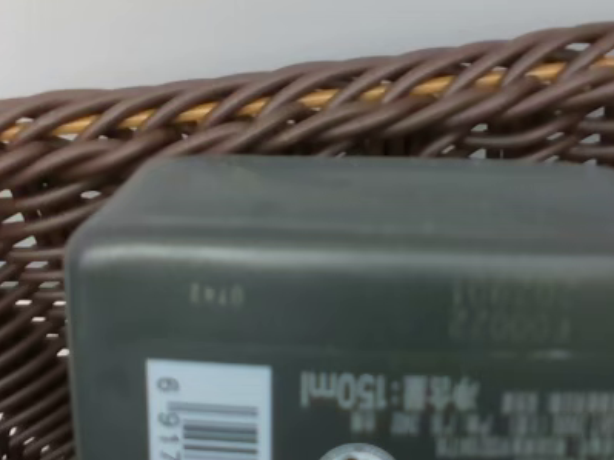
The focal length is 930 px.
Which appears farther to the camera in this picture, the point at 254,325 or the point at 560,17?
the point at 560,17

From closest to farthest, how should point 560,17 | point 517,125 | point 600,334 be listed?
point 600,334 → point 517,125 → point 560,17

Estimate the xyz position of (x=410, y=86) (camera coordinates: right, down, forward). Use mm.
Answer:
(23, -32, 211)

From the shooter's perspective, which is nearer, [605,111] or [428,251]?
[428,251]

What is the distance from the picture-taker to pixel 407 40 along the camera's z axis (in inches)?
12.02

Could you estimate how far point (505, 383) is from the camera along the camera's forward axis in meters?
0.08

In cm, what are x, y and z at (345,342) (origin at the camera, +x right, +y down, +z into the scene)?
(0.3, 1.0, 8.3)

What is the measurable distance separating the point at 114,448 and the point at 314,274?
0.03 m

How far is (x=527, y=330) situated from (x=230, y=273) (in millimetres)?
27

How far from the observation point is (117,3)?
0.31 metres

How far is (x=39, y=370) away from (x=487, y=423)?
8.28 inches

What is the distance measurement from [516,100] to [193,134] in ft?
0.24

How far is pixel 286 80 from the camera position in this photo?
0.714 ft

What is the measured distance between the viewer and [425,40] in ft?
1.00

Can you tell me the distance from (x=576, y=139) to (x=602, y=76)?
1.6 centimetres

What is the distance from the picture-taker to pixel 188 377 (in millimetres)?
85

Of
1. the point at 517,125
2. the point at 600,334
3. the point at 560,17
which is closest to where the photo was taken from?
the point at 600,334

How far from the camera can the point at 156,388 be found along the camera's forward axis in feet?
0.28

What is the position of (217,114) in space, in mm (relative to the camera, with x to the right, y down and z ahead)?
(-20, -26, 216)

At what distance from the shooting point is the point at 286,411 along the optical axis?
3.34 inches

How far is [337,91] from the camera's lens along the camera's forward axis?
216mm
